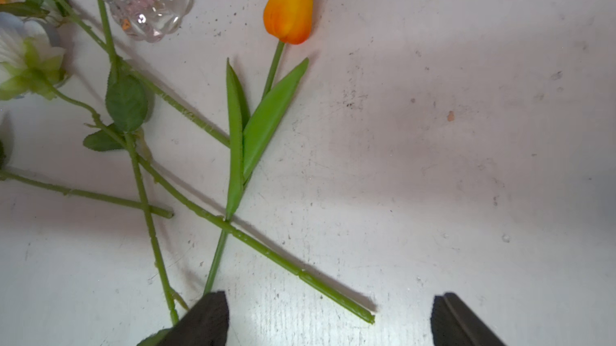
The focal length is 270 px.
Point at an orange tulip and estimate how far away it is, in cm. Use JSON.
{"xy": [289, 4], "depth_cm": 19.0}
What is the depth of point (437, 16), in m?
0.191
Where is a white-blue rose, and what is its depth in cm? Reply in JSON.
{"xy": [11, 53], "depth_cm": 24.8}
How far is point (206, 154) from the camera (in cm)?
23.5
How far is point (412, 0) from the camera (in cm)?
19.7
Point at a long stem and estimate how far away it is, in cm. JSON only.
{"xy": [11, 177], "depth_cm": 29.4}
